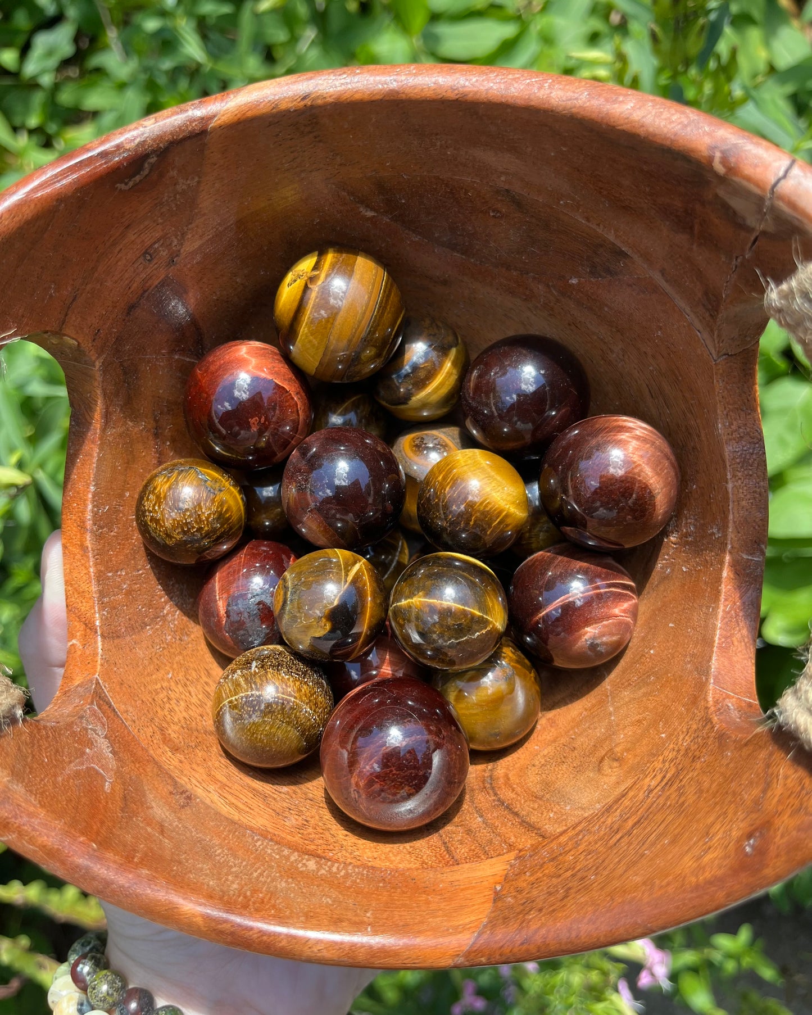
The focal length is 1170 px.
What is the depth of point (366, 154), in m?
0.31
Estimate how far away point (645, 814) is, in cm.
28.9
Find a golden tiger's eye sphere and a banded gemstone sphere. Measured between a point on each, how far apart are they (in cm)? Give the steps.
Golden tiger's eye sphere: at (338, 315), depth ≈ 31.9 cm
Banded gemstone sphere: at (394, 754), depth ≈ 29.5 cm
Difference across the image ≈ 11.5 cm
Depth difference = 31.9 - 29.5 = 2.4 cm
Distance = sqrt(difference across the image^2 + depth difference^2) = sqrt(11.5^2 + 2.4^2) = 11.7 cm
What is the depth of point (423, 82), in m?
0.29
